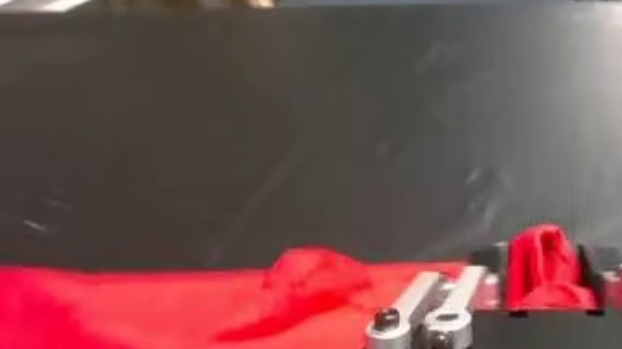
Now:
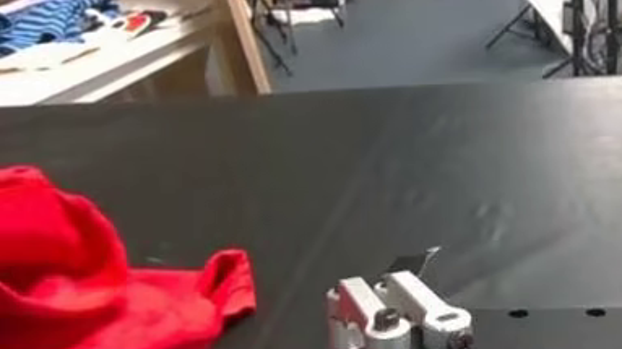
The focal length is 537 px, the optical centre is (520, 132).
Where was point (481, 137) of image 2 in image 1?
[485, 71]
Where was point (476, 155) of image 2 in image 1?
[477, 95]
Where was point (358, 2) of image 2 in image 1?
out of view
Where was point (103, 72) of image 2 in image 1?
out of view
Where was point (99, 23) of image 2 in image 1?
out of view
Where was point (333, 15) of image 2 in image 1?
out of view
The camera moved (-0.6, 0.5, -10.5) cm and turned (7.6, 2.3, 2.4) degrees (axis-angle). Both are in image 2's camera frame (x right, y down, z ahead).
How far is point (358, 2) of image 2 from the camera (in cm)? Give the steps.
Match in image 1: out of view, so can't triangulate
Estimated depth ≈ 500.1 cm
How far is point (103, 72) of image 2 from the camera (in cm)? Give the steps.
Match in image 1: out of view, so can't triangulate
Estimated depth ≈ 84.8 cm
